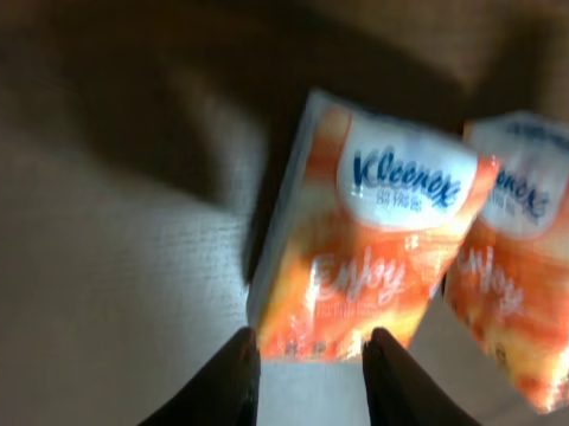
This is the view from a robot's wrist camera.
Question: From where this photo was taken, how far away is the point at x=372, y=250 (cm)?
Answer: 9.0

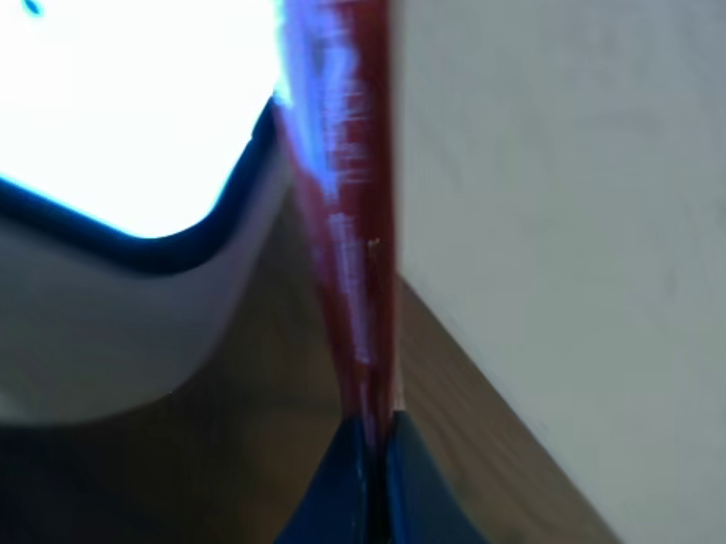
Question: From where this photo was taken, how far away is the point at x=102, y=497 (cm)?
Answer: 13.0

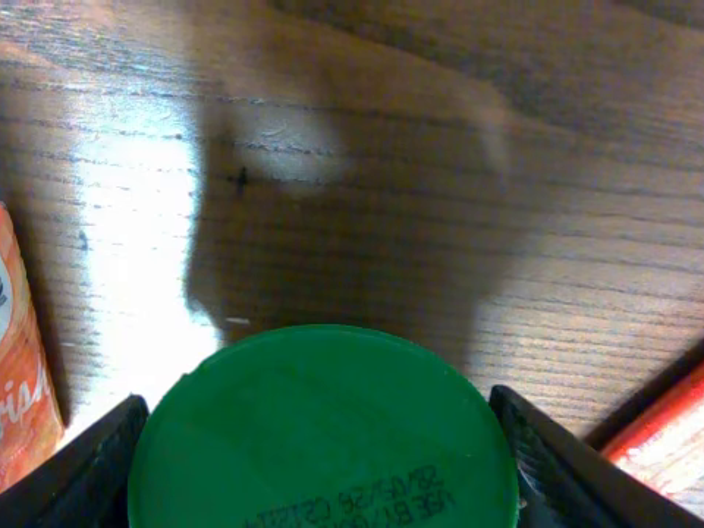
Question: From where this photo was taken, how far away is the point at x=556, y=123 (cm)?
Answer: 9.1

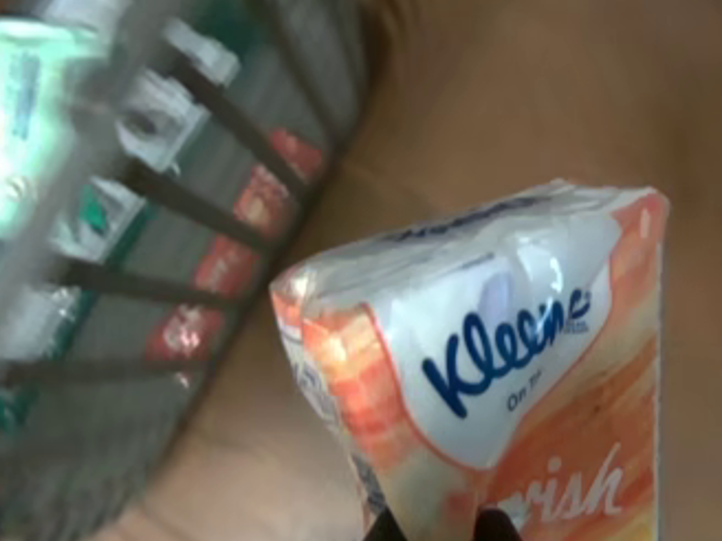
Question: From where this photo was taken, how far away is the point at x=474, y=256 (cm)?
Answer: 8.4

